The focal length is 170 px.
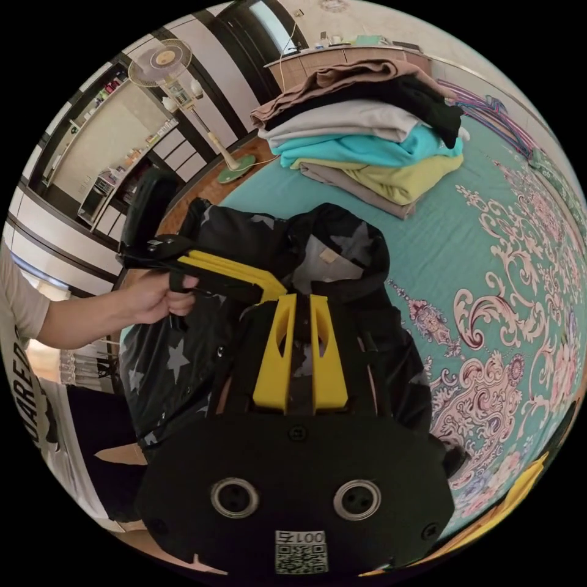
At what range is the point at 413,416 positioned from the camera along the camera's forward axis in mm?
151

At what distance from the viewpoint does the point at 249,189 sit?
15.64 inches

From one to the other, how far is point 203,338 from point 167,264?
0.20 m

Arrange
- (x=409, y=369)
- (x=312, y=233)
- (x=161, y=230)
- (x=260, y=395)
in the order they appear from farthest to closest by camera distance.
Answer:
(x=161, y=230), (x=312, y=233), (x=409, y=369), (x=260, y=395)

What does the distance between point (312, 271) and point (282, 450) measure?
0.25 m

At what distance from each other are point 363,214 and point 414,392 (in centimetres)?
29.8

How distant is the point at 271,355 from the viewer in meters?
0.07

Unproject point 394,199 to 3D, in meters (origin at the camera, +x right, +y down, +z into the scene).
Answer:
(0.162, -0.161, 0.225)

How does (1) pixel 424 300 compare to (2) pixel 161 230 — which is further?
(2) pixel 161 230

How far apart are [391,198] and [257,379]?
31.4 centimetres

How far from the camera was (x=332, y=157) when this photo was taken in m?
0.23

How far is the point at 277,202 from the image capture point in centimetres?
35.1

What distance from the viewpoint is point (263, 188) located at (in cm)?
38.2

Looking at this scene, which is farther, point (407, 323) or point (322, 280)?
point (322, 280)

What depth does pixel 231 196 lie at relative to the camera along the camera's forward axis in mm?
411

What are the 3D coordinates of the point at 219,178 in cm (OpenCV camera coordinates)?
(-88.8, -140.3, 160.1)

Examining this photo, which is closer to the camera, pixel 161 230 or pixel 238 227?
pixel 238 227

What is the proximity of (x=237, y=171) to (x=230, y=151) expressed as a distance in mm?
835

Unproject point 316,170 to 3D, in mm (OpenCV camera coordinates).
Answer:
(45, -276, 308)

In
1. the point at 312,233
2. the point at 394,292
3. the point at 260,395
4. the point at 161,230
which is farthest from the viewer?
the point at 161,230

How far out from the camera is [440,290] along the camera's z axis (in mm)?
203

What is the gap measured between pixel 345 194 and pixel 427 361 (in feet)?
1.10

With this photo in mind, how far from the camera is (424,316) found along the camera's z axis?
7.97 inches
